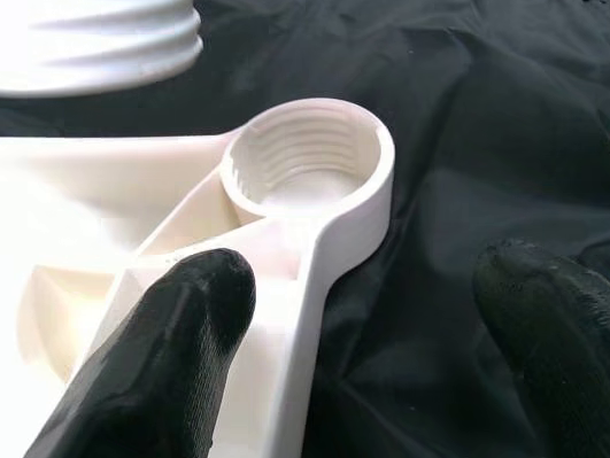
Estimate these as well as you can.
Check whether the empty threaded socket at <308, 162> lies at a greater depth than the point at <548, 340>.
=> Yep
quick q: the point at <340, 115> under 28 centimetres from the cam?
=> Yep
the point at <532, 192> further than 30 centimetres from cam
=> Nope
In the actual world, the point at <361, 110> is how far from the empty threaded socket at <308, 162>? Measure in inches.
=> Approximately 1.1 inches.
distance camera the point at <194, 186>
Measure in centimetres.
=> That's 16.4 centimetres.
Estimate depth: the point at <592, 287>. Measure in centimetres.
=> Depth: 7.0 centimetres.
